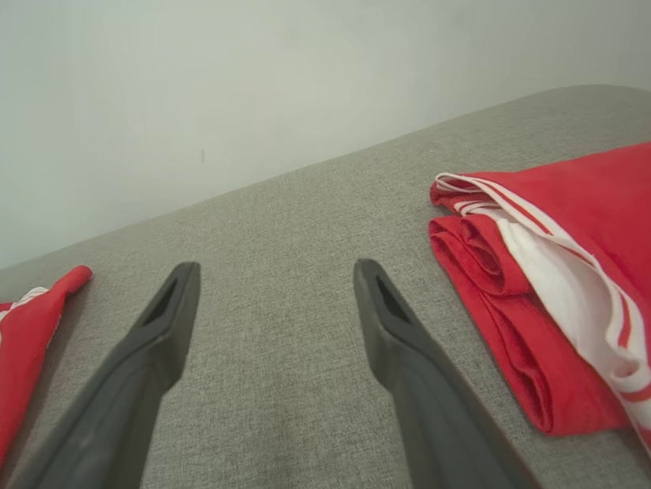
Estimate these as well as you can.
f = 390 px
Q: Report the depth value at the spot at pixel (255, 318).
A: Around 21.0 cm
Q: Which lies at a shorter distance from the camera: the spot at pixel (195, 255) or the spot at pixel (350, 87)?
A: The spot at pixel (195, 255)
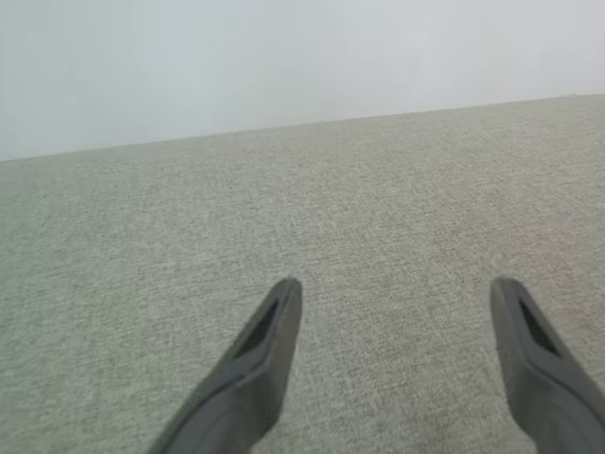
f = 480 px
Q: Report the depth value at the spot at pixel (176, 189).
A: Around 26.6 cm
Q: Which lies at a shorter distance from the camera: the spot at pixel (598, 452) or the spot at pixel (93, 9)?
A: The spot at pixel (598, 452)
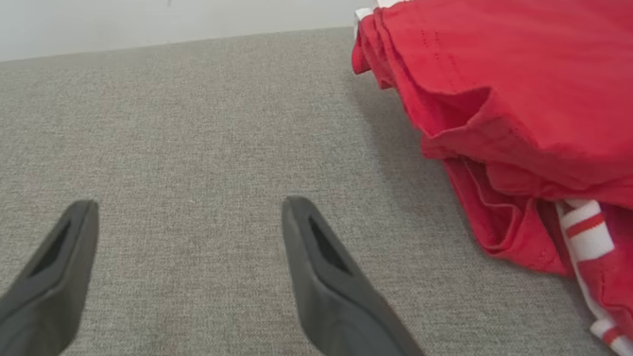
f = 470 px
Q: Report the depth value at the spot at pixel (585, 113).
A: Around 16.7 cm
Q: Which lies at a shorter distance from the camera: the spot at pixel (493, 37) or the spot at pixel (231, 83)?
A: The spot at pixel (493, 37)
